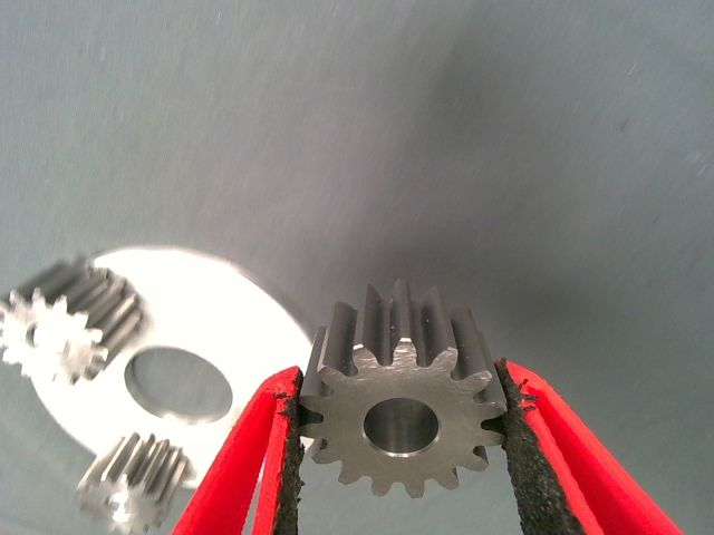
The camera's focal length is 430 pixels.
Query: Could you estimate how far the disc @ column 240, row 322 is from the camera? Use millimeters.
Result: Depth: 163 millimeters.
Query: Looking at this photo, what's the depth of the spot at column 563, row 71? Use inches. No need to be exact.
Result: It's roughly 5 inches from the lens.
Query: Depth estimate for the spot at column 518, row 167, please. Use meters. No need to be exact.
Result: The camera is 0.14 meters from the spot at column 518, row 167.
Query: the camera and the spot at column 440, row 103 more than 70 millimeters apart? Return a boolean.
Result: true
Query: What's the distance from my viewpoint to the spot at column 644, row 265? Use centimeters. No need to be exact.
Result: The depth is 16 centimeters.
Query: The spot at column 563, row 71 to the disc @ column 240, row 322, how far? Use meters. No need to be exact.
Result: Around 0.14 meters.
